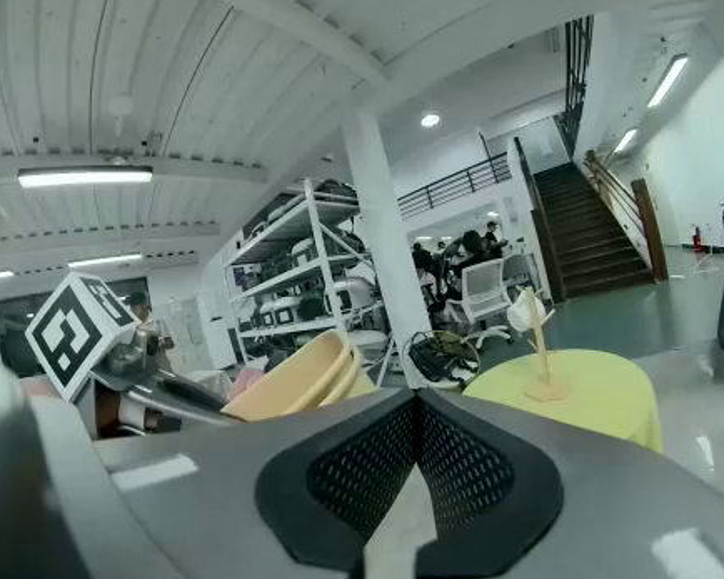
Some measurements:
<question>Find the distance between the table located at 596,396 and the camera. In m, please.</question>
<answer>0.47 m</answer>
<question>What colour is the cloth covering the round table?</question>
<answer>The cloth is yellow-green.</answer>
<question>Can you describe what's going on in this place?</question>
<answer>This is a large indoor workspace with a high white ceiling, metal shelving full of equipment and a dark staircase leading to an upper level. Some people are gathered in the background near office chairs, and another person stands on the left. A gripper with black perforated fingers fills the foreground.</answer>
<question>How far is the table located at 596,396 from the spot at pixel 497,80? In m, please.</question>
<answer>7.07 m</answer>
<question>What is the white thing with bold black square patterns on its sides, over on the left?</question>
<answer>It is a cube-shaped marker with black-and-white fiducial patterns on its faces.</answer>
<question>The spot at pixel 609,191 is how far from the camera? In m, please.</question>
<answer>2.66 m</answer>
